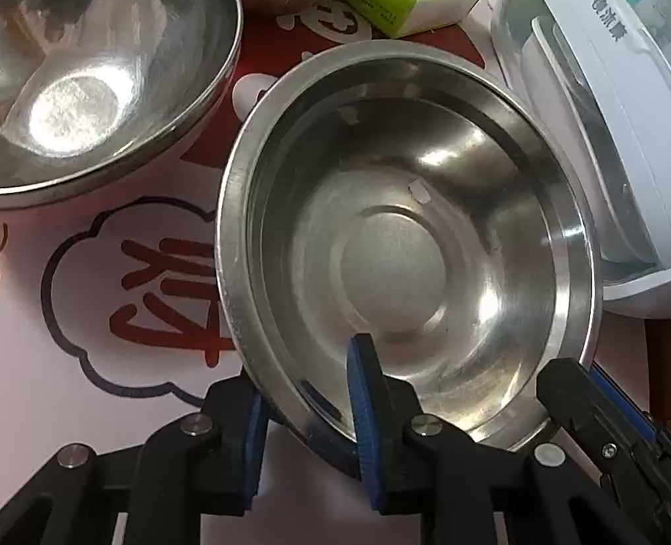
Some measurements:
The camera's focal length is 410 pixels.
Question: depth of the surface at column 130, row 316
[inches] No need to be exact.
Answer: Roughly 5 inches from the viewpoint.

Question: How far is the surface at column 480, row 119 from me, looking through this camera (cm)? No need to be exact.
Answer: The surface at column 480, row 119 sits about 15 centimeters away.

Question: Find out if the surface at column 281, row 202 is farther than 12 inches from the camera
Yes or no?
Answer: no

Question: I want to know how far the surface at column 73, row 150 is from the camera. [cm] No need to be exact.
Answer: Its depth is about 12 centimeters.

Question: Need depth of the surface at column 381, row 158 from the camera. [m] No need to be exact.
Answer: Roughly 0.16 meters from the viewpoint.

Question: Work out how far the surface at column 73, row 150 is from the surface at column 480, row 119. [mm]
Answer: ~158 millimeters

